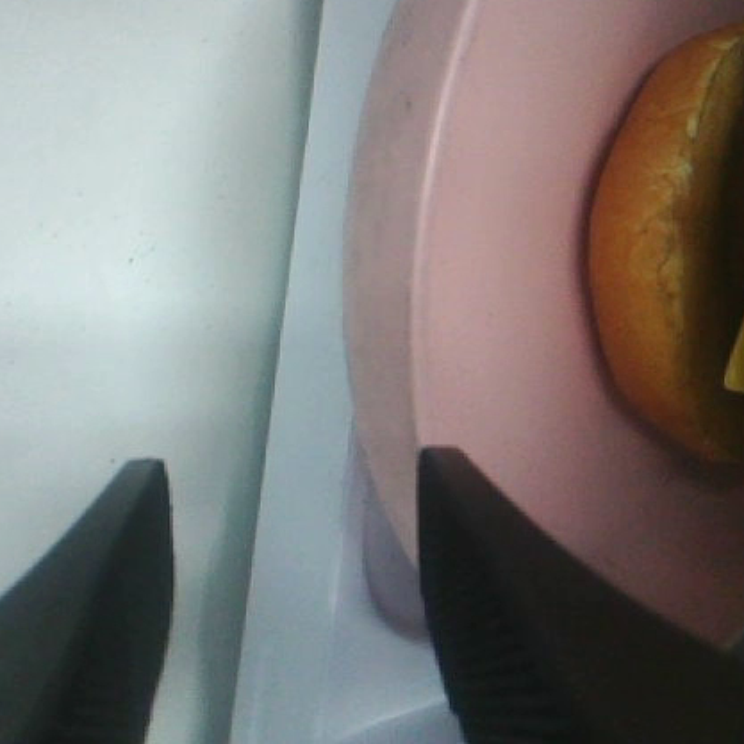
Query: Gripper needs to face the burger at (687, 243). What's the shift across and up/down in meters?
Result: right 0.092m / up 0.009m
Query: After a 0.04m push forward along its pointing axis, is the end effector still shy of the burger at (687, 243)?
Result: yes
